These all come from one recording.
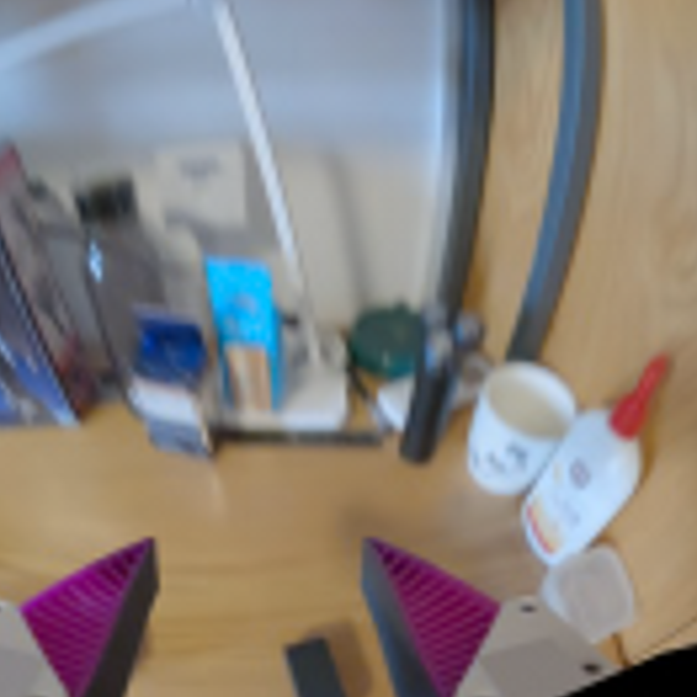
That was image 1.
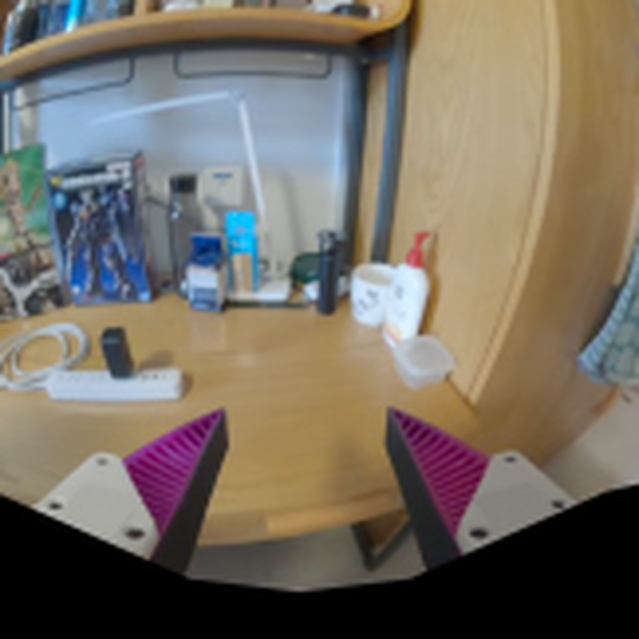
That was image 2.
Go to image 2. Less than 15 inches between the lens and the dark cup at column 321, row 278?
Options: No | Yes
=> No
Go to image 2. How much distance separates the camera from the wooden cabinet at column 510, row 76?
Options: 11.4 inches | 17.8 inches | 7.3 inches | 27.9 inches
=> 11.4 inches
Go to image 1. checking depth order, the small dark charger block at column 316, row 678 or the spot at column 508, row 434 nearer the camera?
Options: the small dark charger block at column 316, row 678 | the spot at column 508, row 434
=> the small dark charger block at column 316, row 678
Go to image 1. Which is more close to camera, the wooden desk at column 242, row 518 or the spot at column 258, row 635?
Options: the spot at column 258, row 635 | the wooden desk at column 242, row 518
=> the spot at column 258, row 635
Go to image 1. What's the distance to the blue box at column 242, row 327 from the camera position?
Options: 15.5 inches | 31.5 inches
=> 15.5 inches
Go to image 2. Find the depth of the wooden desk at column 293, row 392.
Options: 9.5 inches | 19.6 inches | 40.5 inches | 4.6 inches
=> 19.6 inches
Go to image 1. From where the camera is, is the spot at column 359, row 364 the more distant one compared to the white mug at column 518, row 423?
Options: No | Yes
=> Yes
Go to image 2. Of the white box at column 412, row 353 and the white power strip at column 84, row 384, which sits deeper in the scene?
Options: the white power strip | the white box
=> the white box
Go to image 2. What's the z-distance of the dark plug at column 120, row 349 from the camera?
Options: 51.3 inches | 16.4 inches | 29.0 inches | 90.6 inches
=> 16.4 inches
